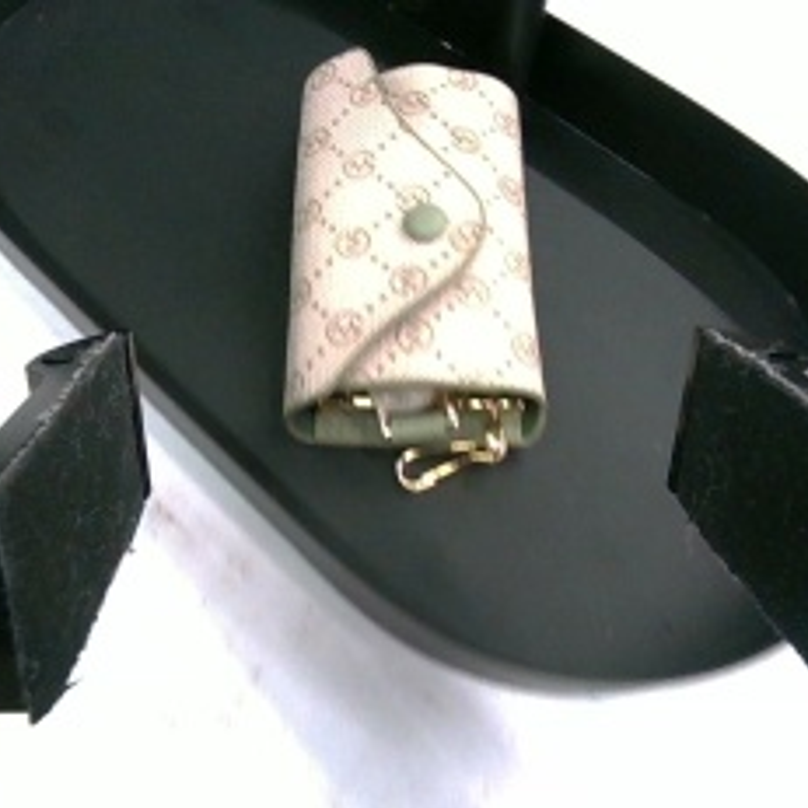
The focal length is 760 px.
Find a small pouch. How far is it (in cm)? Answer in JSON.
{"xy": [414, 344], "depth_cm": 16.8}
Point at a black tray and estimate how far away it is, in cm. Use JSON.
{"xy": [106, 110], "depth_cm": 23.9}
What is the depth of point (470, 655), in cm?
15.9
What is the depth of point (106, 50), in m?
0.252
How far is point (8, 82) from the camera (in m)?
0.245
